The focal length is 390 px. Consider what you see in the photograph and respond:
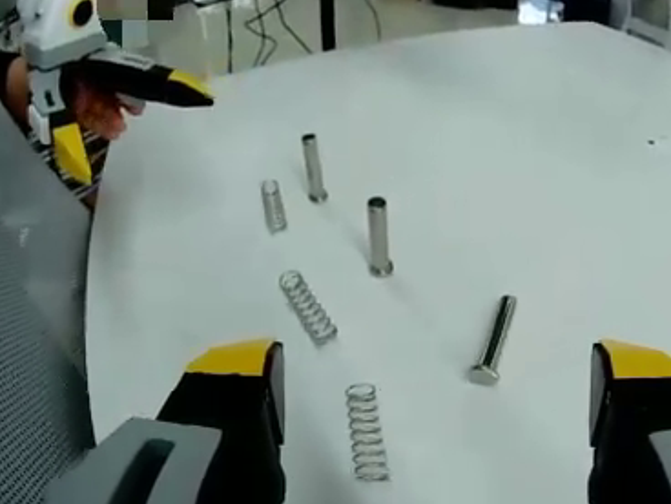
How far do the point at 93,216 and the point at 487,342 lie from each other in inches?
14.57

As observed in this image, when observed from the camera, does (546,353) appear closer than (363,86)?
Yes

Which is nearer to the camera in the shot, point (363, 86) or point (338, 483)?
point (338, 483)

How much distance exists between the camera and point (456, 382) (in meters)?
0.19

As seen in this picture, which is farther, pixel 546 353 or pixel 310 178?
pixel 310 178

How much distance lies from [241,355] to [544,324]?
0.599ft

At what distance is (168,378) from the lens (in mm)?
214

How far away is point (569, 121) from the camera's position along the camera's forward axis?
37.7 centimetres

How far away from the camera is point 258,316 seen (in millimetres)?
243

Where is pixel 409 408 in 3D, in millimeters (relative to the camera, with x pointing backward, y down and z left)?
(-188, 82, -34)

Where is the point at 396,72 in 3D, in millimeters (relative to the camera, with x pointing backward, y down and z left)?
(-511, -259, -82)

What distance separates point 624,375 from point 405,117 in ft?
1.25

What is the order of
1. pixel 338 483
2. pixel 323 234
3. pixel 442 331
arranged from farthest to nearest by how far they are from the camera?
pixel 323 234, pixel 442 331, pixel 338 483

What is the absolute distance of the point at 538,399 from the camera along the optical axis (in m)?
0.18

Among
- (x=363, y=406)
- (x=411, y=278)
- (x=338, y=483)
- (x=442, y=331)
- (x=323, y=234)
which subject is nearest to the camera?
(x=338, y=483)

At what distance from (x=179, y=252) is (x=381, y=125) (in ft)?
0.82

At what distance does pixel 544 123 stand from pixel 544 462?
370 millimetres

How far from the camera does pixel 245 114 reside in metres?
0.46

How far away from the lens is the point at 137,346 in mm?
232

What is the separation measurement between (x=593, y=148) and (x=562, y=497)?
34.7 cm

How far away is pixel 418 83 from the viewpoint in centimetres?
47.8

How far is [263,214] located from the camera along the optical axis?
0.32 m

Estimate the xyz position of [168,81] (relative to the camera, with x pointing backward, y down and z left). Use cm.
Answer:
(-28.0, -13.1, 14.7)
